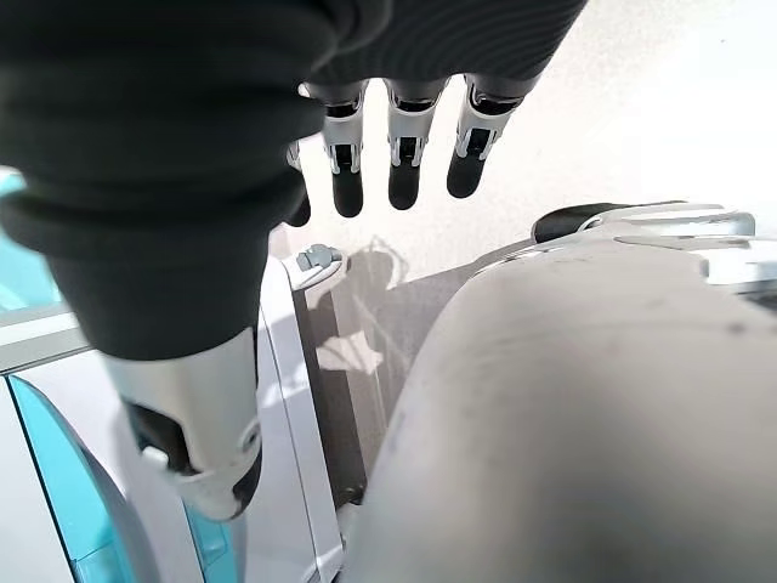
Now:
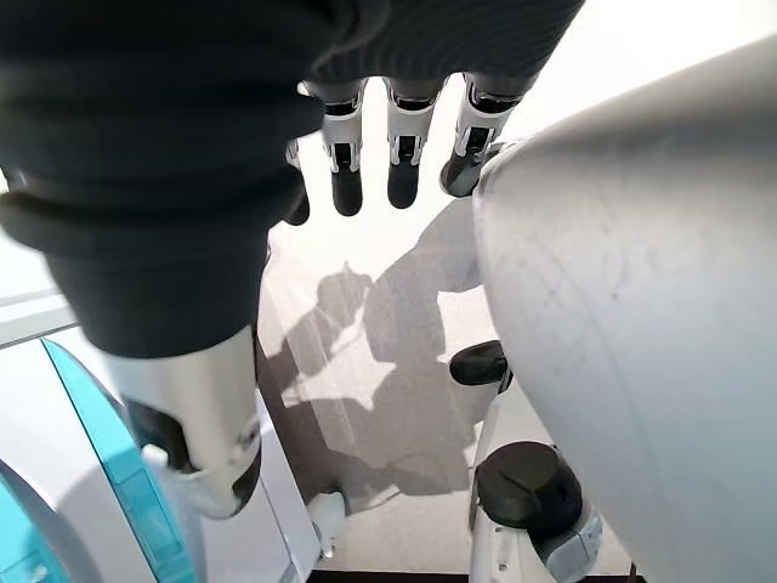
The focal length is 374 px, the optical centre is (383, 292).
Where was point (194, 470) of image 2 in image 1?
on the gripper
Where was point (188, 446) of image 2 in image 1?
on the gripper
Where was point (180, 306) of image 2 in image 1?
on the gripper
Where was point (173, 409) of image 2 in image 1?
on the gripper
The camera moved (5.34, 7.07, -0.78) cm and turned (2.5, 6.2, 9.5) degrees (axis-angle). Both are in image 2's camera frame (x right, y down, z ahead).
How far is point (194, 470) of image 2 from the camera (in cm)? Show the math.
Match in image 1: it moves with the camera, so can't triangulate
Depth ~ 7.2 cm
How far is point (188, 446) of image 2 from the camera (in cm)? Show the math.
Match in image 1: it moves with the camera, so can't triangulate
Depth ~ 6.8 cm
